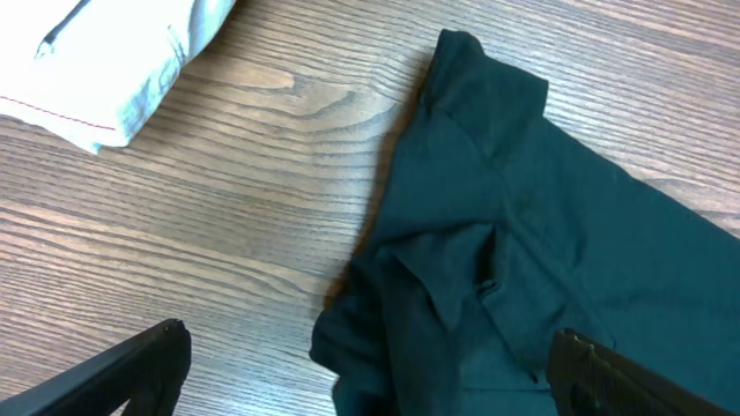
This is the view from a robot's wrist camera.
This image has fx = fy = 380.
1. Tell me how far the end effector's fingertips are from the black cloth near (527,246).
Approx. 184 millimetres.
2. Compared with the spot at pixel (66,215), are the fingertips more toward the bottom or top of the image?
Bottom.
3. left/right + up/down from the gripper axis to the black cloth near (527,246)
Right: 104 millimetres and down: 59 millimetres.
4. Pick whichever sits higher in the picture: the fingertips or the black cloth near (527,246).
The black cloth near (527,246).
